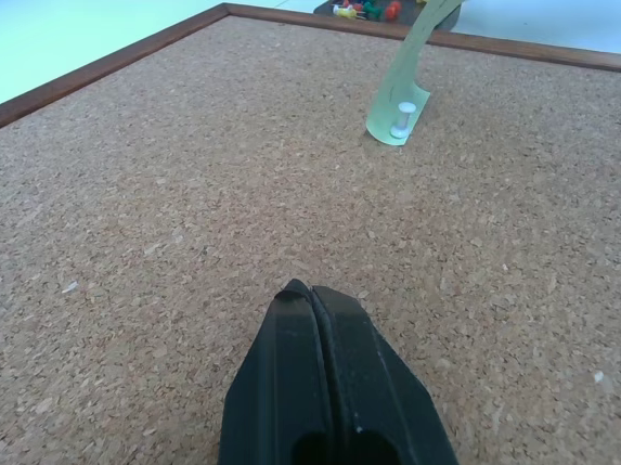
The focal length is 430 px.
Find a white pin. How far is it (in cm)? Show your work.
Pixel: (400, 129)
Endpoints: (397, 138), (409, 102)
Size in pixels = √((409 − 397)² + (138 − 102)²) = 38 px
Actual size ≈ 1.5 cm
Depth = focal length × actual size ÷ size in pixels = 430 × 1.5 ÷ 38 = 17.0 cm
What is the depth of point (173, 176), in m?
0.158
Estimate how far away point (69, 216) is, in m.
0.144
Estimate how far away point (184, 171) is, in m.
0.159
